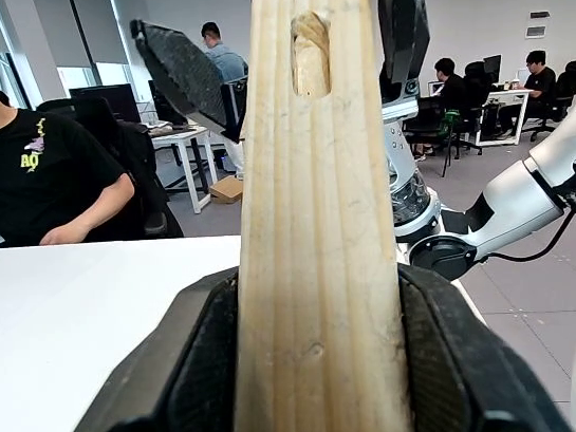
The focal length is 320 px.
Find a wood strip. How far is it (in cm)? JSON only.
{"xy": [322, 413], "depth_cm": 6.9}
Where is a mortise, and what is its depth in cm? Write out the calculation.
Position in the image: (311, 49)
Endpoints: (291, 56), (328, 54)
Span in the image = √((328 - 291)² + (56 - 54)²) = 37 px
True span ≈ 1.1 cm
Distance = focal length × true span / span in the image = 320 × 1.1 / 37 = 9.5 cm
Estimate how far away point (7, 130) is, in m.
0.873
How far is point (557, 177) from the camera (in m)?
0.306
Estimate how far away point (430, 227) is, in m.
0.345
